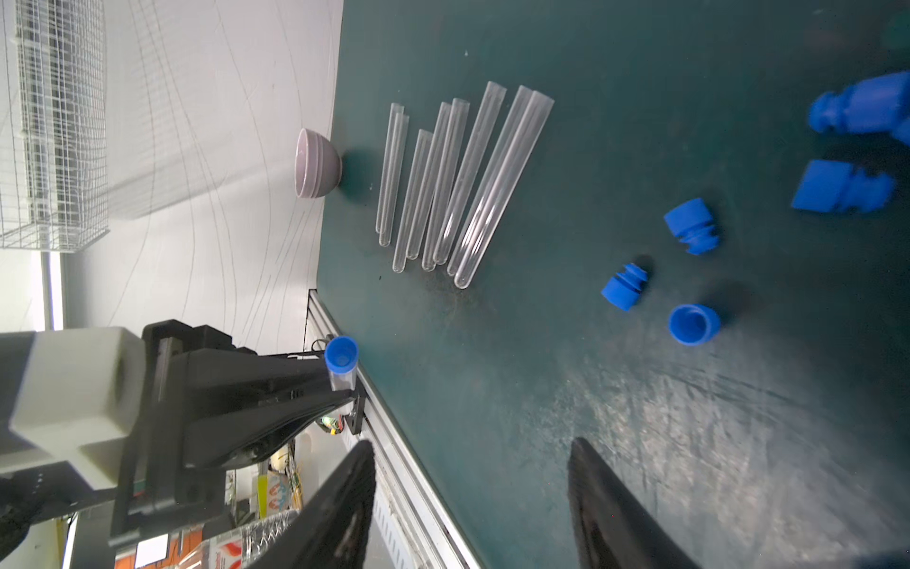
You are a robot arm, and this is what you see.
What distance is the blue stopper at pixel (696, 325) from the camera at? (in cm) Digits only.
14.2
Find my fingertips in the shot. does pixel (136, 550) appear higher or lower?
lower
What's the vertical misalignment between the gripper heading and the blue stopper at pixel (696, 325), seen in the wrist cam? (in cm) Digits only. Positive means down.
-0.7
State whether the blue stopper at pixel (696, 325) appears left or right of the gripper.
right
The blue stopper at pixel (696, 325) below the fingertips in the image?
no
